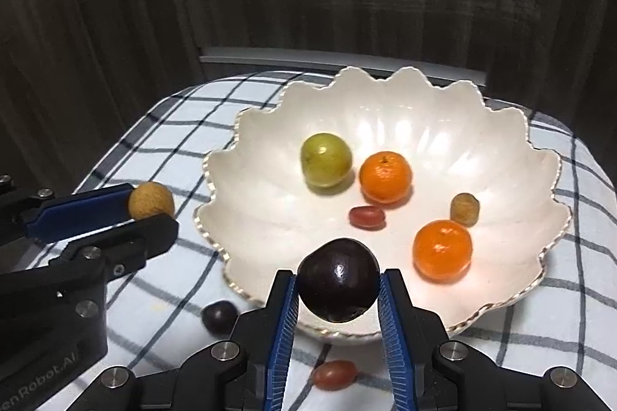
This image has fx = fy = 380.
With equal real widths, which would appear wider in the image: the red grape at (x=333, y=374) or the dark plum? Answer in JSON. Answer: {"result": "the dark plum"}
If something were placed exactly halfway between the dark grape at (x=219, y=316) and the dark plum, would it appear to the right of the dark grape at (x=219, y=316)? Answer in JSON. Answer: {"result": "yes"}
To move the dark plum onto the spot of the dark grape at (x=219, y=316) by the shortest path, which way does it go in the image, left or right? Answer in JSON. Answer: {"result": "left"}
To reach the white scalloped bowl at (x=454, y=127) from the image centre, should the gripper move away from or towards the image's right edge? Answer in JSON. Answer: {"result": "towards"}
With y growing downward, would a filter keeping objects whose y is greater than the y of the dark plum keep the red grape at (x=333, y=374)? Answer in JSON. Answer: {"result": "yes"}
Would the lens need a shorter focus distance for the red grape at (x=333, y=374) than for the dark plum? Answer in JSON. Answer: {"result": "no"}
